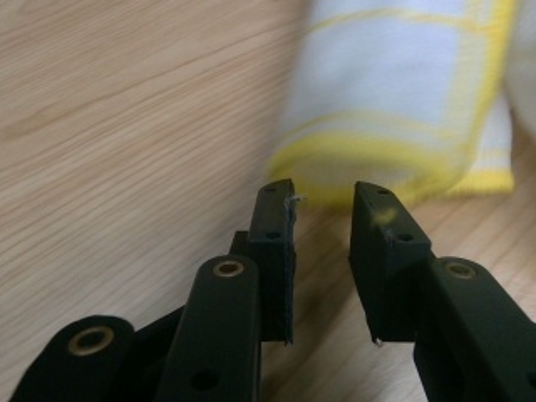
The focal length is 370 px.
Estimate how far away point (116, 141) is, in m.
0.124
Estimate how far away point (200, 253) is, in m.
0.108
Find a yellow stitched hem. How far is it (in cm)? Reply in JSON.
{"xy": [345, 156], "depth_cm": 10.1}
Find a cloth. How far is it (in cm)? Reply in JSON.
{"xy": [394, 121], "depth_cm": 10.4}
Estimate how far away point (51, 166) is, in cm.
11.8
